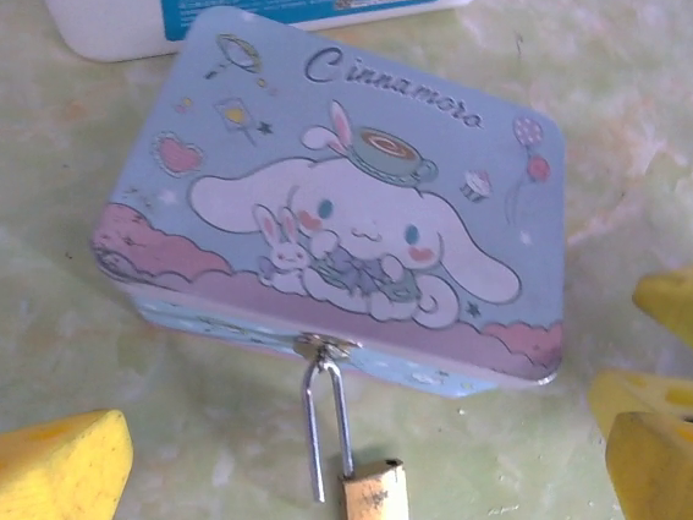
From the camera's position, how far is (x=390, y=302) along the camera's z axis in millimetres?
174

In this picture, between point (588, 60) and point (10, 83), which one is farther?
point (588, 60)

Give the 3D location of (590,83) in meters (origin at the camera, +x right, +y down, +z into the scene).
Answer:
(0.187, -0.135, 0.357)

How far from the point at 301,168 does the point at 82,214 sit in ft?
0.40

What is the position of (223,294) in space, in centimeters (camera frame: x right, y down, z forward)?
(-4.1, 1.1, 16.1)

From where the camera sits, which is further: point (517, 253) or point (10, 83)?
point (10, 83)

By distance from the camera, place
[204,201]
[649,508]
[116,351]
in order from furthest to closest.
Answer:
[116,351], [204,201], [649,508]

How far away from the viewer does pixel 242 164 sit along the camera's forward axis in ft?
0.59

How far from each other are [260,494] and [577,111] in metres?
0.32

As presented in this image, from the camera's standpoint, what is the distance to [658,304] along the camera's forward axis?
0.720ft

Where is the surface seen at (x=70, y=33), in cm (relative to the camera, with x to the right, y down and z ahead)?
(-14.1, -11.5, 24.6)

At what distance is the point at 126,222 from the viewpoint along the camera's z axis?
6.40 inches

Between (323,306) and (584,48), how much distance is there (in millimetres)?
339

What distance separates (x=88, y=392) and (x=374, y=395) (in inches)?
5.02

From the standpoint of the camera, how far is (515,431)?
0.24 meters

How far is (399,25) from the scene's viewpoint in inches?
13.08

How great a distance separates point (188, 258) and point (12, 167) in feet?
0.46

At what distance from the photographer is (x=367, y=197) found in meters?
0.19

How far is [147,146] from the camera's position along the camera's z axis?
17.4 cm

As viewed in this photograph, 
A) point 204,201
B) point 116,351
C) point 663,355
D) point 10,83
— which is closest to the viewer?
point 204,201

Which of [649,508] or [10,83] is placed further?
[10,83]

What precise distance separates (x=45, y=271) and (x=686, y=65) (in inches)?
19.38

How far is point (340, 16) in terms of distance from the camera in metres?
0.30
